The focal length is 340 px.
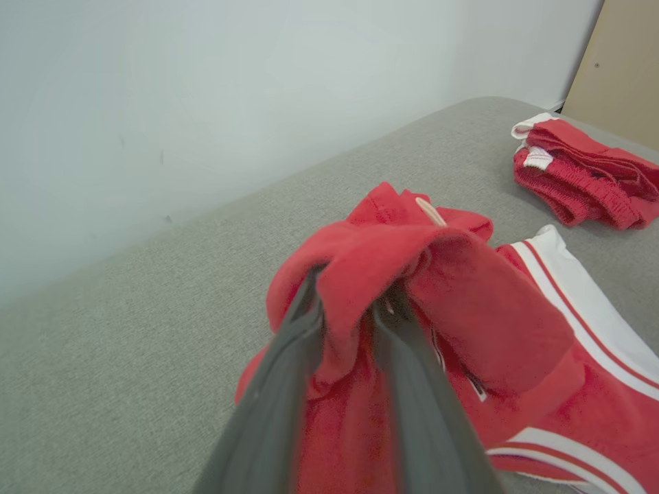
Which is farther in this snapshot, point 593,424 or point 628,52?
point 628,52

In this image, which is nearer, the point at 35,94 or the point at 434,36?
the point at 35,94

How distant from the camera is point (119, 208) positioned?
444mm

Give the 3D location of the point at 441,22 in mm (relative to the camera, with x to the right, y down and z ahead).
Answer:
(207, -415, 595)

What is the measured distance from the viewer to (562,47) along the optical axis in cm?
92.6

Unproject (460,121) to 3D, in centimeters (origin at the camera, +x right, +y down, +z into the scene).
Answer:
(19.1, -18.3, 47.5)

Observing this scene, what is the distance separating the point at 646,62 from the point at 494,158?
104.7cm

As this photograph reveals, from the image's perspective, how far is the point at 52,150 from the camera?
368mm

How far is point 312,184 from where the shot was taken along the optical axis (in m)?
0.38

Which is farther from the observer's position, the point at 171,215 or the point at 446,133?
the point at 171,215

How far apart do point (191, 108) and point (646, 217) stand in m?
0.50

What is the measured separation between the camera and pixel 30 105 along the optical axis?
0.34 meters

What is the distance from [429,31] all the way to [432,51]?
0.126 feet

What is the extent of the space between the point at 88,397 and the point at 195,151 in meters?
0.34

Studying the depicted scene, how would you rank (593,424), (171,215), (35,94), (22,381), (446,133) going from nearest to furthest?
(593,424)
(22,381)
(35,94)
(446,133)
(171,215)

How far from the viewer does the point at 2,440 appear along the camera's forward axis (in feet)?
0.65

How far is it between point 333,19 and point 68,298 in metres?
0.47

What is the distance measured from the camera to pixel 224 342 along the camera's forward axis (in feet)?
0.76

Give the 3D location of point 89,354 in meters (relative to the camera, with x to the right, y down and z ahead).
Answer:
(-0.163, 0.073, 0.235)

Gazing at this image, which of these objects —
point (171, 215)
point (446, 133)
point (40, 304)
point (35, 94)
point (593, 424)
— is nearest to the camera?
point (593, 424)

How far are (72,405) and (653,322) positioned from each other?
1.273 feet

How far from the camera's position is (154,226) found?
48.4 centimetres

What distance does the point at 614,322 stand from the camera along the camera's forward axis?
0.681ft
